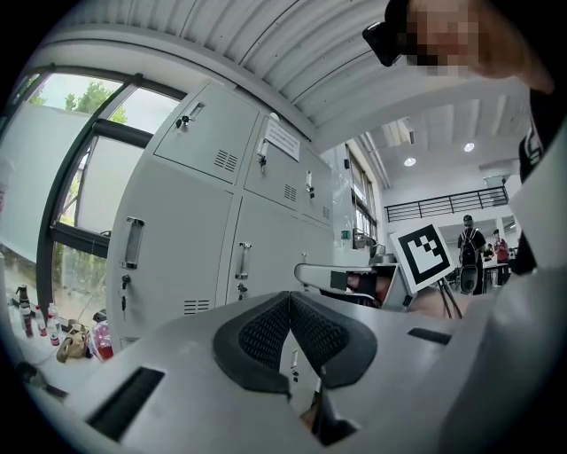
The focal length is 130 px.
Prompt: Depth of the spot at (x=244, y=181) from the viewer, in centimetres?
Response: Estimated at 42 centimetres.

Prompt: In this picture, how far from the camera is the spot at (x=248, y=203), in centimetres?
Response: 43 centimetres from the camera.

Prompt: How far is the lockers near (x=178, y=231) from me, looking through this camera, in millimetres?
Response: Approximately 270 millimetres.

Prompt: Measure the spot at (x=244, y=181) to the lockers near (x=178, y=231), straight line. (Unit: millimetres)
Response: Roughly 254 millimetres in a straight line.

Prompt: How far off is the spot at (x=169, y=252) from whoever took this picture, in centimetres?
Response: Depth: 25 centimetres.

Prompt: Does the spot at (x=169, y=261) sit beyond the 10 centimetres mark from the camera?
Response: Yes

